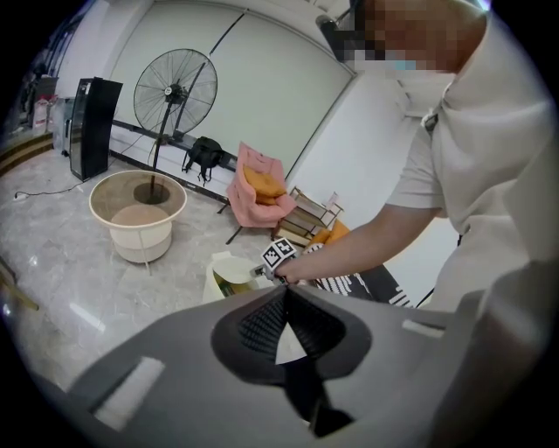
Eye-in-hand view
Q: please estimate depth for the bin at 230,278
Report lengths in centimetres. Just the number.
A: 57.9
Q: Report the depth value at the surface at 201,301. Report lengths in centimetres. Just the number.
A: 72.6
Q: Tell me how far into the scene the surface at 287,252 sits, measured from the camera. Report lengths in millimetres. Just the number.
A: 412
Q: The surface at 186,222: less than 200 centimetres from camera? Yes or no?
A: yes
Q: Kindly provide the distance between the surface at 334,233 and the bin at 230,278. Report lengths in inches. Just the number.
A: 47.3
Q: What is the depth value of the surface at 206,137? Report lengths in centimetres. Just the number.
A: 138.7
